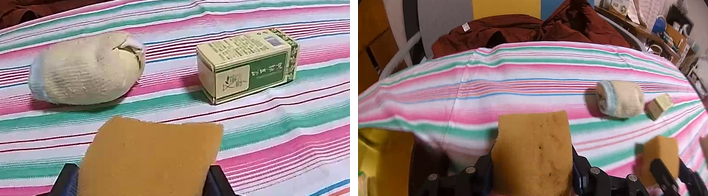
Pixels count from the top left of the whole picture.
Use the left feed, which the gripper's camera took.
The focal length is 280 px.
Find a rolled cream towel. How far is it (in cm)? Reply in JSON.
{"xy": [86, 72], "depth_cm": 17.1}
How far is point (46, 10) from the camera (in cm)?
70.9
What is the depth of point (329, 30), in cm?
23.5
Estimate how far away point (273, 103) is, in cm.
17.2
